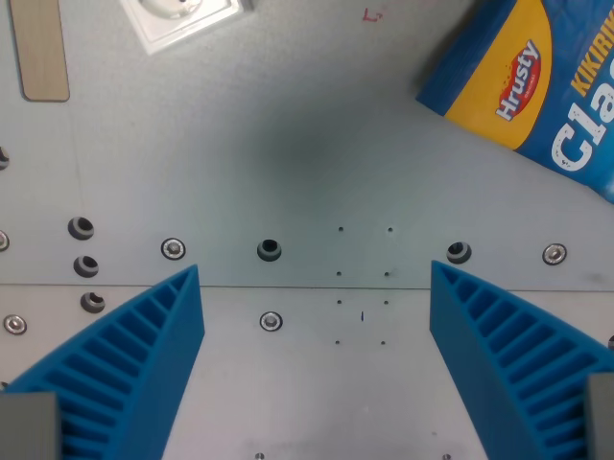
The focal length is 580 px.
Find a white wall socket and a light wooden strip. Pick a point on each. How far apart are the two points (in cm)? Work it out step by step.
White wall socket: pixel (182, 20), depth ≈ 46.5 cm
Light wooden strip: pixel (43, 53), depth ≈ 47.8 cm
Offset in the image plane ≈ 11.8 cm
Depth offset = 47.8 − 46.5 = 1.3 cm
Total distance = √(offset in the image plane² + depth offset²) = √(11.8² + 1.3²) = 11.9 cm
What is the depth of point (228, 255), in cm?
57.0
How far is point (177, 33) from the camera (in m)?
0.47
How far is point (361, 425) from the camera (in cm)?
67.5
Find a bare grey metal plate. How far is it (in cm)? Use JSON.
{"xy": [307, 152], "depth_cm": 52.4}
